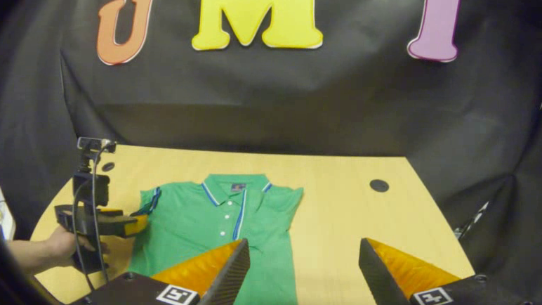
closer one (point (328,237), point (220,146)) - Point (328,237).
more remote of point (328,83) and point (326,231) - Point (328,83).
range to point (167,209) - 476 millimetres.
